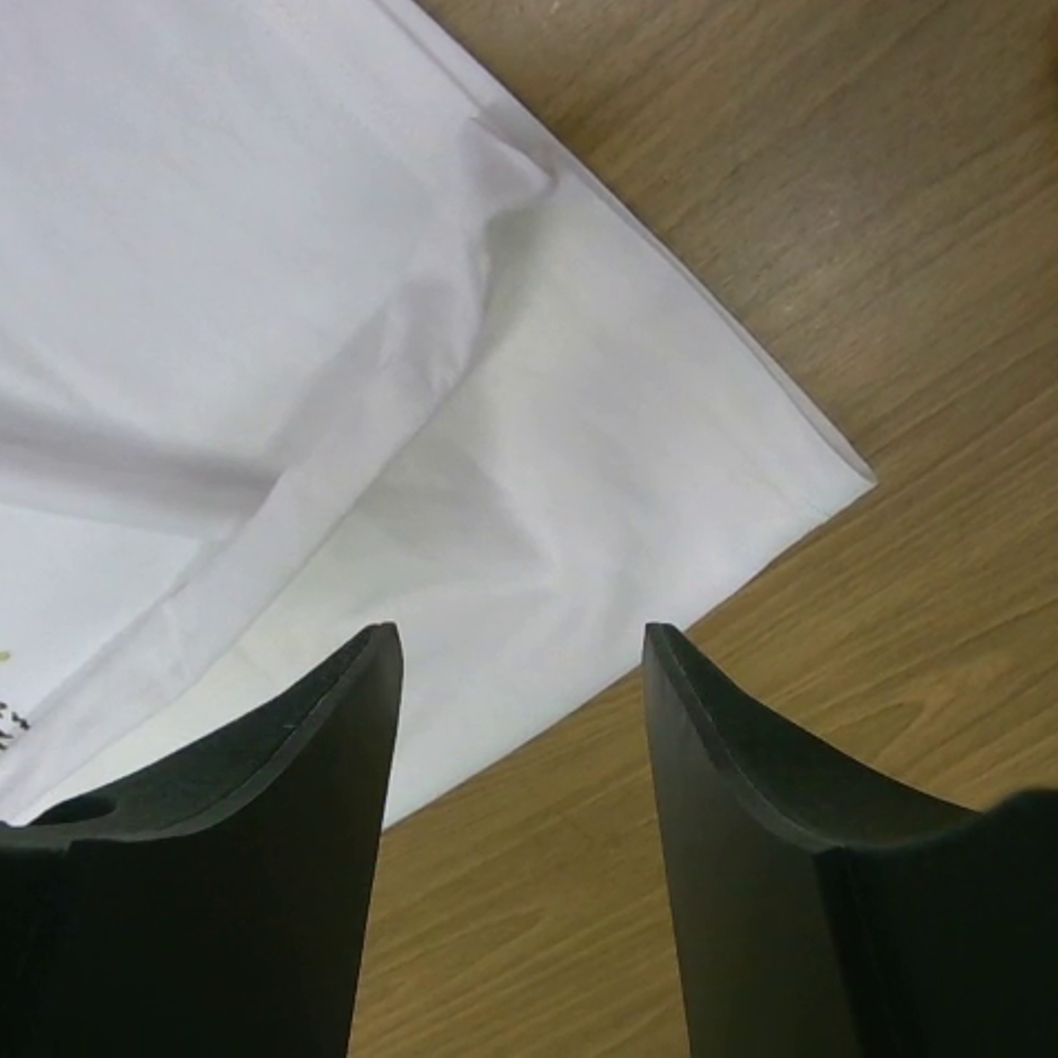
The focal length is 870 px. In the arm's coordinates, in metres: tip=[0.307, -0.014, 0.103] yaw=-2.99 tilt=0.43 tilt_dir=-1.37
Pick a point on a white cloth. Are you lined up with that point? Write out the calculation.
White cloth: at (298, 191)
Spot straight below the gripper: (536, 459)
Offset right in the picture ≈ -0.055 m
Offset up in the picture ≈ 0.067 m
Picture right, in the arm's axes = (cos(yaw), sin(yaw)) = (cos(-2.99), sin(-2.99)) = (-0.989, -0.151)
Picture up, in the arm's axes = (-sin(yaw), cos(yaw)) = (0.151, -0.989)
Move = offset right × picture right + offset up × picture up = -0.055 × (-0.989, -0.151) + 0.067 × (0.151, -0.989) = (0.065, -0.058) m
Target = tip + move = (0.307, -0.014) + (0.065, -0.058) = (0.372, -0.072) m
Length of the move = √(0.065² + (-0.058)²) = 0.087 m
Lined up (within 0.02 m)? 0.087 ≥ 0.02, so no
